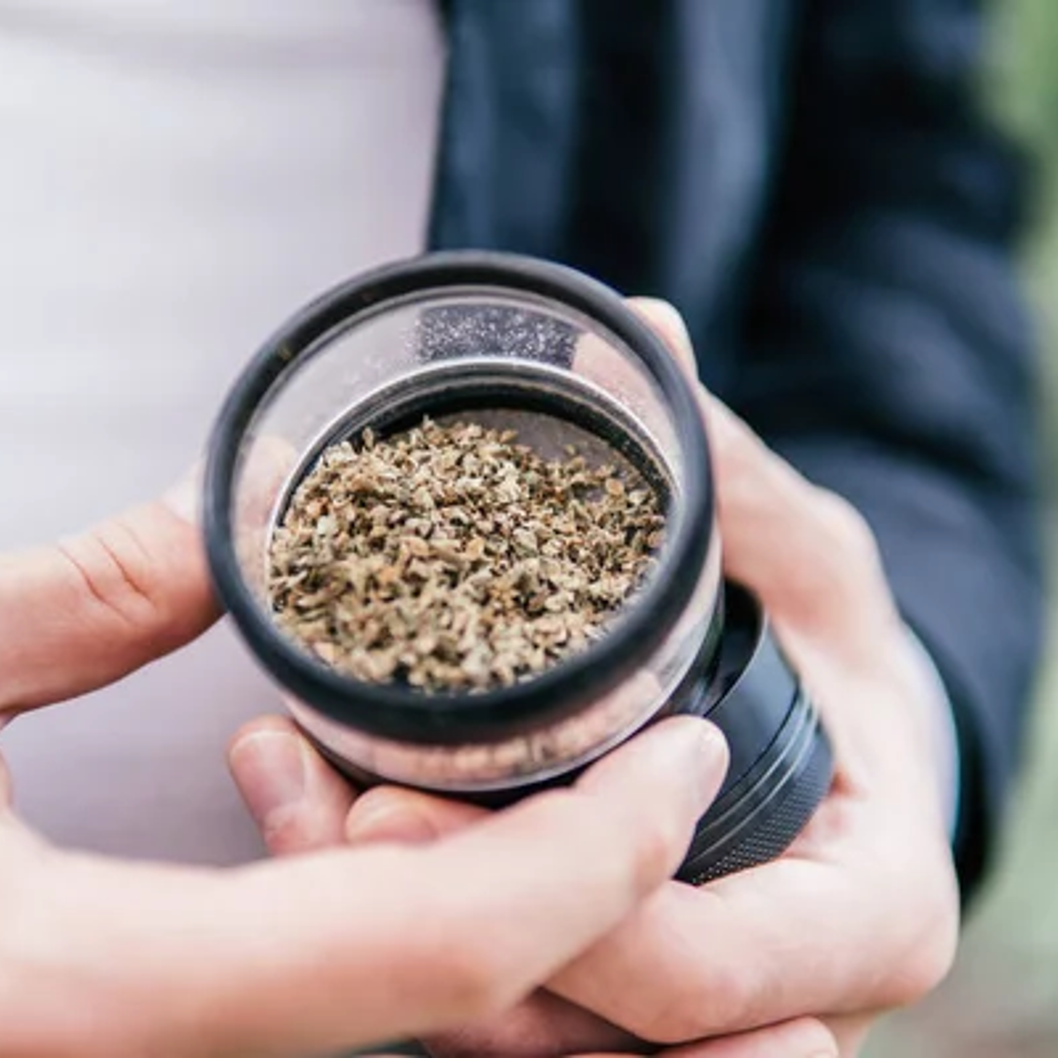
Operator: Depth comparison between the point at (691, 286) and the point at (289, 546): which is farther?
Robot: The point at (691, 286)
Operator: Depth estimate for the grinder at pixel (548, 406), please. (in metres)
Robot: 0.278 m
Operator: Estimate the distance that separates the point at (691, 286) and the grinder at pixel (548, 406). (in metres)
Robot: 0.110 m
Operator: is the camera less than 1 m away from the point at (1003, 519)
Return a boolean.
Robot: True
Operator: If I'm looking through this camera, how far away is the point at (842, 855) in metres?
Robot: 0.306 m
Operator: If I drew a straight line from the point at (842, 855) to the point at (289, 546), how long would it be in metres?
Robot: 0.087 m
